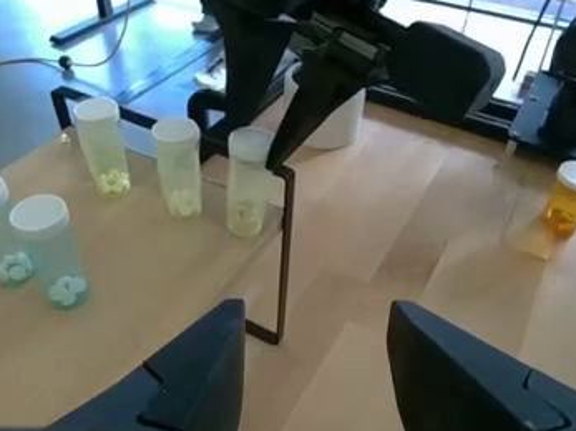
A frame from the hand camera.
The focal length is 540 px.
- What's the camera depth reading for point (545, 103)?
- Approx. 738mm
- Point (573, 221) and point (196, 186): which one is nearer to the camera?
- Point (196, 186)
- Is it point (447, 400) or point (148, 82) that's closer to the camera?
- Point (447, 400)
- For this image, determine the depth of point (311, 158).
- Approx. 669mm
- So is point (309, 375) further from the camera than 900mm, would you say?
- No
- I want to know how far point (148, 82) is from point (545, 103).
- Approx. 2184mm
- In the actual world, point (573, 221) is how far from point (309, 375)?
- Approx. 334mm
